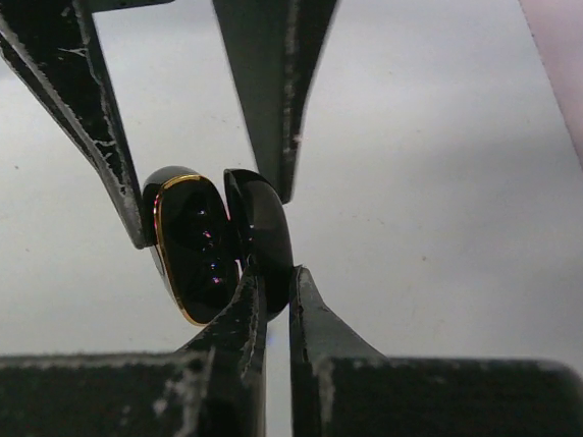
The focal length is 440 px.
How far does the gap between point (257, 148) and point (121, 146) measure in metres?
0.053

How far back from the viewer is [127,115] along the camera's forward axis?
16.54 inches

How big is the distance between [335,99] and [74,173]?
27.6 centimetres

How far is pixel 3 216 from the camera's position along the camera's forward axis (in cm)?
37.1

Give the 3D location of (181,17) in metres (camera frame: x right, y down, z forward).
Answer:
(-0.116, -0.212, 0.462)

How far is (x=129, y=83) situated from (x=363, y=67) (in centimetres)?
25.5

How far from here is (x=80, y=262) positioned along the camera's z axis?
0.376 metres

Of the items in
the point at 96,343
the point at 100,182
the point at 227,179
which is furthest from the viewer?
the point at 100,182

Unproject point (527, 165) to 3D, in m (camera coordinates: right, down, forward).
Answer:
(0.281, -0.063, 0.527)

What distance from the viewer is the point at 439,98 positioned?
0.520 metres

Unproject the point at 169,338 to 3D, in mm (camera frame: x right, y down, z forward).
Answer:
(-107, 105, 378)

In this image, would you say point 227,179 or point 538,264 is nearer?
point 227,179

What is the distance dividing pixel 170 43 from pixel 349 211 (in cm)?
25.3

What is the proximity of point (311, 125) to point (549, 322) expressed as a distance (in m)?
0.336

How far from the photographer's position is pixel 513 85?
55.4 cm

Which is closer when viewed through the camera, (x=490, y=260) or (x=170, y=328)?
(x=170, y=328)

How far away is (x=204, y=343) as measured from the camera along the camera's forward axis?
0.268 ft

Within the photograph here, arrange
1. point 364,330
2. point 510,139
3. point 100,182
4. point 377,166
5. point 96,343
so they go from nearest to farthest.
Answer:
point 96,343, point 100,182, point 364,330, point 377,166, point 510,139

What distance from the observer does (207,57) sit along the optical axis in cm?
45.7

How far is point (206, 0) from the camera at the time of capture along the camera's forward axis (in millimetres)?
475

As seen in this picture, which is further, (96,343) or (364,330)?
(364,330)

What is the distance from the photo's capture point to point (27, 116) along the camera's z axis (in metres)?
0.397

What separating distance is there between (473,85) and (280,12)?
0.490m
